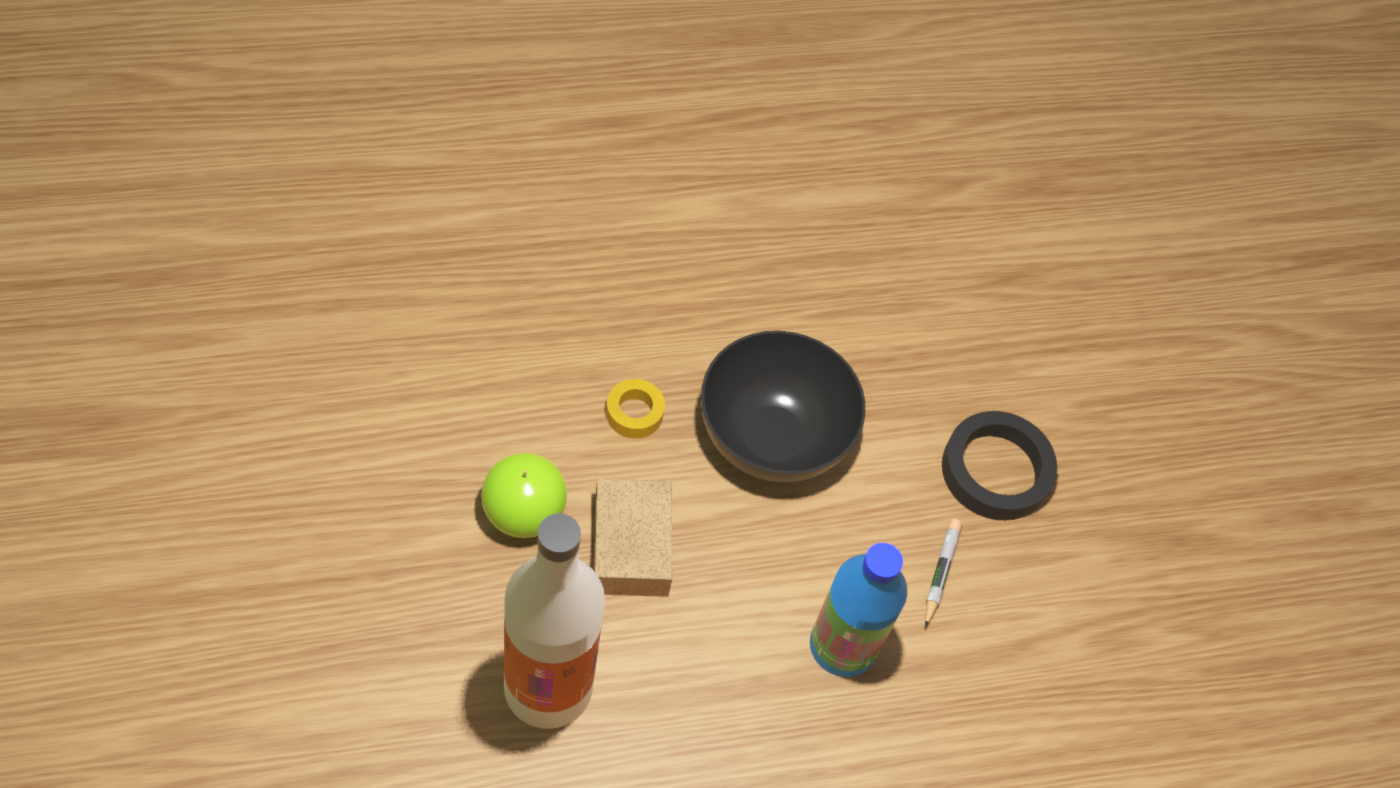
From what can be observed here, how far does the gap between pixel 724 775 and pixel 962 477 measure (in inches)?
14.29

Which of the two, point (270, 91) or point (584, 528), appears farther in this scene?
point (270, 91)

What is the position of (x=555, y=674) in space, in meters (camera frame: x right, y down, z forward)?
(-0.113, 0.219, 1.245)

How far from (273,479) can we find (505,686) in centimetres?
29.7

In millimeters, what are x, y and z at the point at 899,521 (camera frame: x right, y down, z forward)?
(186, 119, 1490)

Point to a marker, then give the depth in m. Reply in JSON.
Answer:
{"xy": [942, 568], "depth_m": 1.457}

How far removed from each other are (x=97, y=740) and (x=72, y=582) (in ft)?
0.481

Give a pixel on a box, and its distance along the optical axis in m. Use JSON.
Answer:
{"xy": [633, 537], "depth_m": 1.410}

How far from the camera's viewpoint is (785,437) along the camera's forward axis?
1519 millimetres

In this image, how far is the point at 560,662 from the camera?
122.5 cm

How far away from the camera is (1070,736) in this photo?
139.9cm

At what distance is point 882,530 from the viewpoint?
1484 mm

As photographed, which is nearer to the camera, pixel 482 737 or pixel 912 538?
pixel 482 737

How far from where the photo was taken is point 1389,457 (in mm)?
1586

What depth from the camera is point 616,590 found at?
1.412m

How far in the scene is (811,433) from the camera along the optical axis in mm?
1523

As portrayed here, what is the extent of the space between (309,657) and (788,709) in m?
0.414

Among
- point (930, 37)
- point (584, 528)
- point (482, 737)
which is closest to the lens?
point (482, 737)

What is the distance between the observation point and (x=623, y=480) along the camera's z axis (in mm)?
1438
